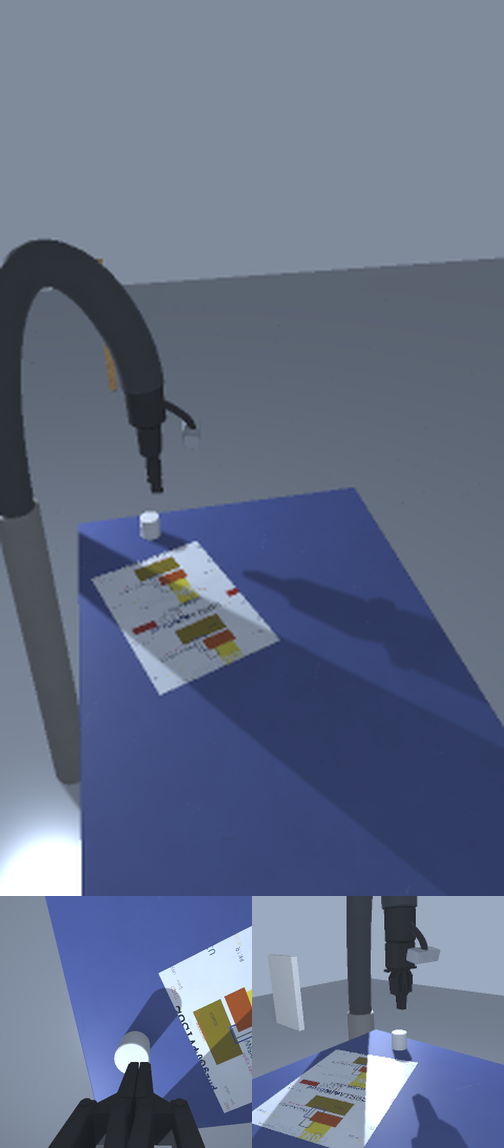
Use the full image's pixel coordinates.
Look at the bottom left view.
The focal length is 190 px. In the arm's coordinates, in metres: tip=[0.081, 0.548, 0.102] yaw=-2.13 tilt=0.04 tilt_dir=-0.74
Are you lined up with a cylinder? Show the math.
Cylinder: pixel (132, 1050)
Going straight down, the gripper lands at: (145, 1029)
Error right in the picture ≈ -0.013 m
Error up in the picture ≈ -0.010 m
Picture right, in the arm's axes = (cos(yaw), sin(yaw)) = (cos(-2.13), sin(-2.13)) = (-0.531, -0.848)
Picture up, in the arm's axes = (-sin(yaw), cos(yaw)) = (0.848, -0.531)
Move = error right × picture right + error up × picture up = -0.013 × (-0.531, -0.848) + (-0.010) × (0.848, -0.531) = (-0.002, 0.016) m
New position = tip + move = (0.081, 0.548) + (-0.002, 0.016) = (0.079, 0.564) m
Distance to move = √((-0.002)² + 0.016²) = 0.016 m
Lined up (within 0.02 m)? 0.016 < 0.02, so yes
